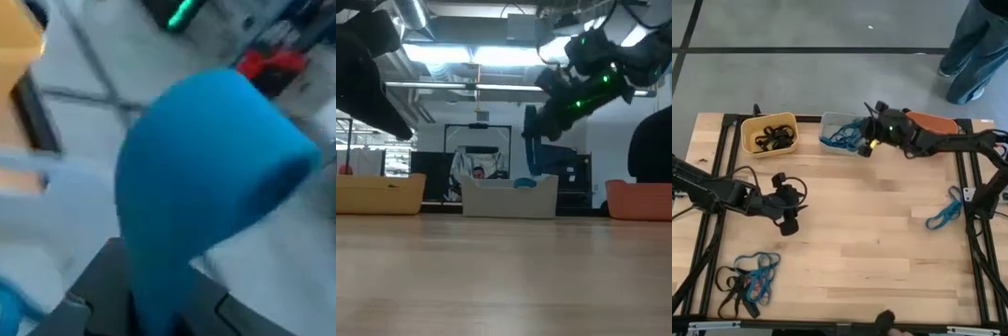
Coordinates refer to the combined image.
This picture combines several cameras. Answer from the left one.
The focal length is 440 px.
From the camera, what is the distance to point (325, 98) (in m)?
4.003

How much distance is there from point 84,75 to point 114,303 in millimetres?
2210

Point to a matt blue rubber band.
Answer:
[201, 182]

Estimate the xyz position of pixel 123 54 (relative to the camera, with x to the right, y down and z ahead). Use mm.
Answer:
(-266, -662, 2612)

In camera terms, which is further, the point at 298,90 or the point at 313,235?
the point at 298,90

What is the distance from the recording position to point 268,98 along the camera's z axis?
3455 mm

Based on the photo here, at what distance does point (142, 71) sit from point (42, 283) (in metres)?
2.432

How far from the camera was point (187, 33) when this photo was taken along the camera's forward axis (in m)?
3.460

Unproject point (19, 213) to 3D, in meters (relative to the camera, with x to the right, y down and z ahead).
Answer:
(-0.094, 0.029, 0.268)

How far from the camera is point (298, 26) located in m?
3.276

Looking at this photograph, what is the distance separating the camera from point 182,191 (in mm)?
63

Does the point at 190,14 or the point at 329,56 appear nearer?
the point at 190,14

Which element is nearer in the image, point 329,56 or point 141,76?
point 141,76

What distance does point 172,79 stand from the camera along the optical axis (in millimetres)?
2797

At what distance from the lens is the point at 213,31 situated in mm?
3428

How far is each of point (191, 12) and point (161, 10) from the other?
0.693 feet

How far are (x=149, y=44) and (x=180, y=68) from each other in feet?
0.850

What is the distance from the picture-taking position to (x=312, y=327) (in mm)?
1953
